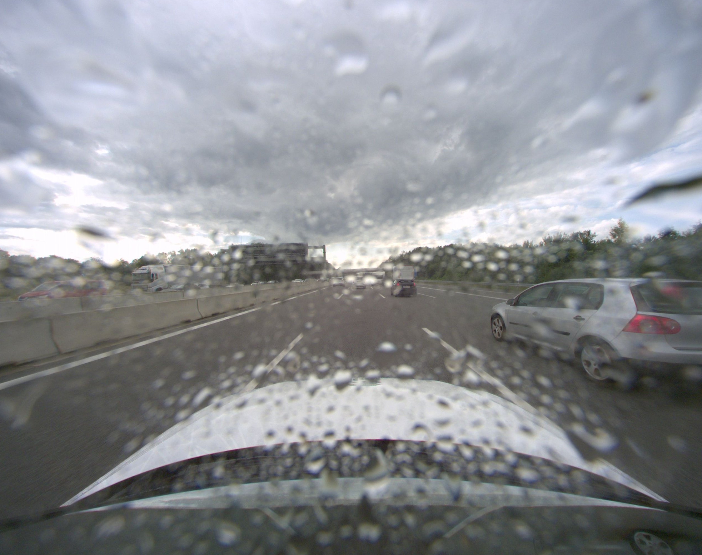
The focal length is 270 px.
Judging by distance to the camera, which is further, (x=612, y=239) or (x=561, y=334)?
(x=612, y=239)

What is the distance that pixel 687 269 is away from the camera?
21450 mm

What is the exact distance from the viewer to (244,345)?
6.29m

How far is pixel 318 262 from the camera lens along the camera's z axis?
70.4 metres

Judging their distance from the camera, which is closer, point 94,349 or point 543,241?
point 94,349

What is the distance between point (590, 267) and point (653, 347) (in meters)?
36.7

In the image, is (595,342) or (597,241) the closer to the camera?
(595,342)

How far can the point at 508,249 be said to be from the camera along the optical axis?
49.8 m

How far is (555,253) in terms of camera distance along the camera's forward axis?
41.7 metres

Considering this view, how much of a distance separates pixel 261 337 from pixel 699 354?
736cm

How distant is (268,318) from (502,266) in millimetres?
50252

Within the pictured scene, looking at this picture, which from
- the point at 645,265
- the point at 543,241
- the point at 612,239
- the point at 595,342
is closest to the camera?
the point at 595,342

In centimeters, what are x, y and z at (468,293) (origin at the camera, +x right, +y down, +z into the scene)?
(1076, 142, 2462)

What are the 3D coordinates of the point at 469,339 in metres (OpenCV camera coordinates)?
(2.86, 1.47, 6.46)

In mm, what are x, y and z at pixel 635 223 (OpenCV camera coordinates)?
(29090, -5407, 27059)

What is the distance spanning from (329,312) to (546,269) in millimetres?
41058

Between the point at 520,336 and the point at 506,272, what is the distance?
51.1 m

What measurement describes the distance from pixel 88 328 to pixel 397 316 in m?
9.10

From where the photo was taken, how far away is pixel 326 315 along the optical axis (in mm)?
11021

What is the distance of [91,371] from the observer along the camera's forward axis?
4.60 metres

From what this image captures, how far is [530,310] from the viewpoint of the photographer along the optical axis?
5145 mm

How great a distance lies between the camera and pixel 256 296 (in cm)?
1688

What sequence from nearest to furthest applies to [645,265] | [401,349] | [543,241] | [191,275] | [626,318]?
[626,318]
[401,349]
[645,265]
[191,275]
[543,241]
